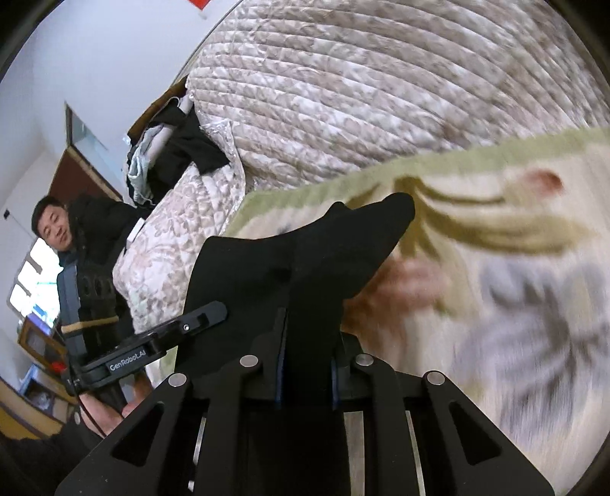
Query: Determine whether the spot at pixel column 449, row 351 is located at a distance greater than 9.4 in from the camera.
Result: No.
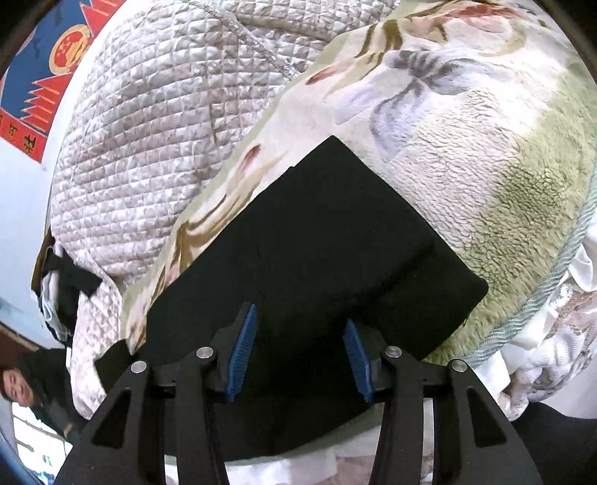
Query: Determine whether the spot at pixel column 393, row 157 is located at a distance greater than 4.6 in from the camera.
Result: Yes.
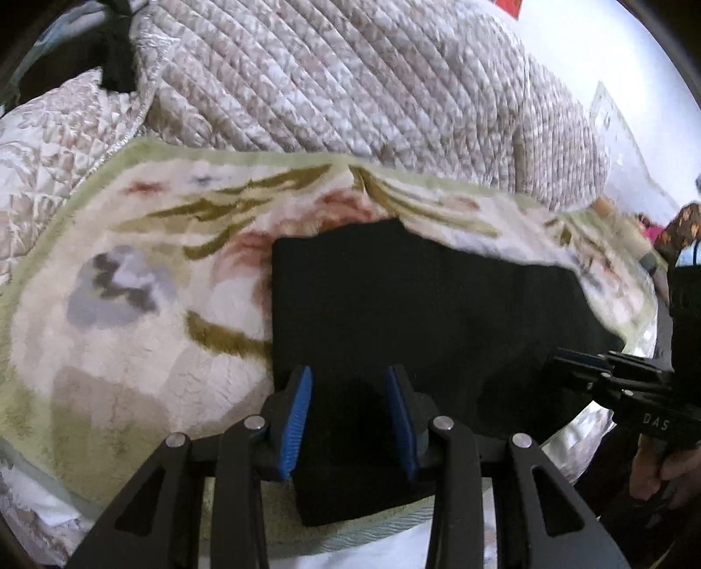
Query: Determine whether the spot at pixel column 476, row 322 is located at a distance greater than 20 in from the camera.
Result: No.
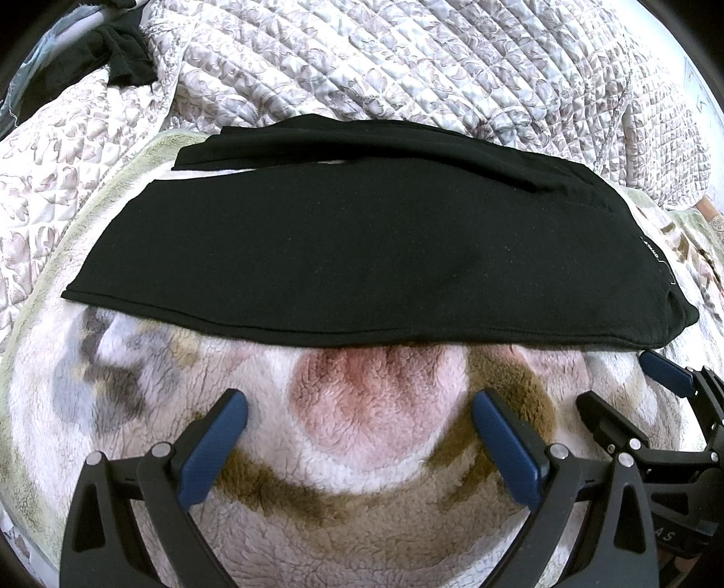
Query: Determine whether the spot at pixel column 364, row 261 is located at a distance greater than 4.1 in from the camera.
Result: Yes.
